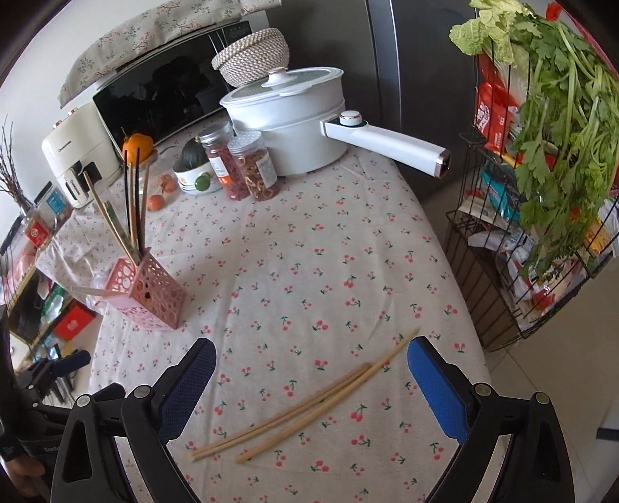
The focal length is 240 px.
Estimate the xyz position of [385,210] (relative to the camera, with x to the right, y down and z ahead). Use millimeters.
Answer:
(116, -64, 357)

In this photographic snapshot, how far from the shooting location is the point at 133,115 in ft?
1.412

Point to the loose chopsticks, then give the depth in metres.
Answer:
(317, 412), 0.197 metres

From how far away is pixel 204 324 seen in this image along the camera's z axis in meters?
0.293

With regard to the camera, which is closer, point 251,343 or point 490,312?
point 251,343

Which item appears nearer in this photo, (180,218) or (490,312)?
(490,312)

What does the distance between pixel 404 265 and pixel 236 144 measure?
1.013 ft

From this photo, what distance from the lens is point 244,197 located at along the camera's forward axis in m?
0.451

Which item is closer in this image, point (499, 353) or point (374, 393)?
point (374, 393)

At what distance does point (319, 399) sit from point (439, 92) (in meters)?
0.731

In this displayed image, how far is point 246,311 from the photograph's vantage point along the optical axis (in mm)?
294

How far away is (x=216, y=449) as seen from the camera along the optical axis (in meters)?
0.182

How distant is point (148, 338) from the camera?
29.3 cm

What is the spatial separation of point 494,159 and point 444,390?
1.146 feet

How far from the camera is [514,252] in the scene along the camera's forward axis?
272 millimetres

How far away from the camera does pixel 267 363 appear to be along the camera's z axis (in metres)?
0.245

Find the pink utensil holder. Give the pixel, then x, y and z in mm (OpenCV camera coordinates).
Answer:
(153, 290), at (-202, 47, 266)

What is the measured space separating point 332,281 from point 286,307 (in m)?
0.065

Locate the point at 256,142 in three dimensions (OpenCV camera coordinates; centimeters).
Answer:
(-8.3, -17.1, 34.9)
